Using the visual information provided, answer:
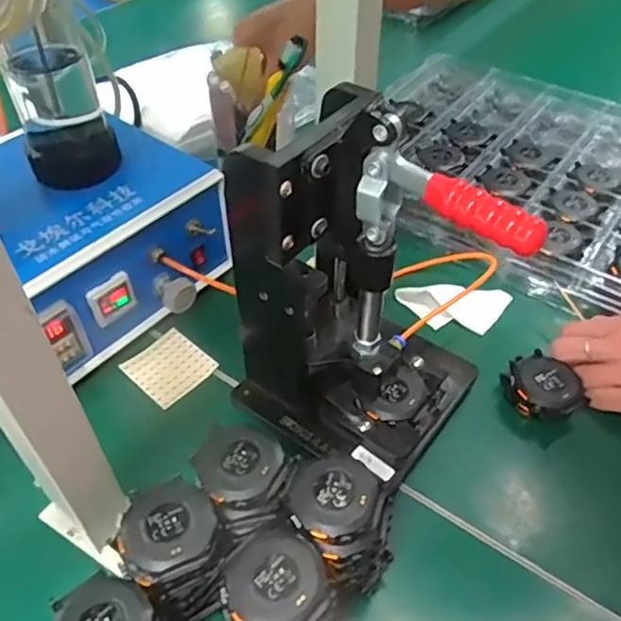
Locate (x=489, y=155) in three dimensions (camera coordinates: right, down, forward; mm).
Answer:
(185, -161, 637)

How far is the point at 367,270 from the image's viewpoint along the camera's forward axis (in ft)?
1.210

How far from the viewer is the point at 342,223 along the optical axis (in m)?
0.351

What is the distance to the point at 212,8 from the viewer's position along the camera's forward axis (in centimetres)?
204.4

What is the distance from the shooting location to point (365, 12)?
366mm

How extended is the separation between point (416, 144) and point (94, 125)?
33.1 cm

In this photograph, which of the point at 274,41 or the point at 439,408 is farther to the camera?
the point at 274,41

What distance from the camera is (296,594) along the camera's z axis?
292 mm

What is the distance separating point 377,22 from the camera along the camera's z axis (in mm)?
380

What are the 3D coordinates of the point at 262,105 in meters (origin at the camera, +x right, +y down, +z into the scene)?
(-0.045, -0.194, 0.580)

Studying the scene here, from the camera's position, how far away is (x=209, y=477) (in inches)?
13.34

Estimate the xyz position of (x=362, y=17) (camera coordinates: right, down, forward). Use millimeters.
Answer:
(31, -175, 367)

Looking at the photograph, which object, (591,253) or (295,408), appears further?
(591,253)

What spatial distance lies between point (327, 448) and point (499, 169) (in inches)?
14.18

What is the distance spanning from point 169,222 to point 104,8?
5.156ft

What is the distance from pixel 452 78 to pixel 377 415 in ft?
1.698

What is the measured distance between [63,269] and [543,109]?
1.888ft

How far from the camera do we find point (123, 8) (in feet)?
5.793

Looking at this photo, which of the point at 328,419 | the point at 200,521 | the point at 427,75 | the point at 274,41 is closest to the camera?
the point at 200,521

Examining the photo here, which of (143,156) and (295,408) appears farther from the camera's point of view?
(143,156)

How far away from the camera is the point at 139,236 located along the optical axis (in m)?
0.461

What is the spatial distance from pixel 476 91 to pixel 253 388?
503 millimetres

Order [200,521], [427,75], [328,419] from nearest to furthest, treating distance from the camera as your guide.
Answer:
1. [200,521]
2. [328,419]
3. [427,75]
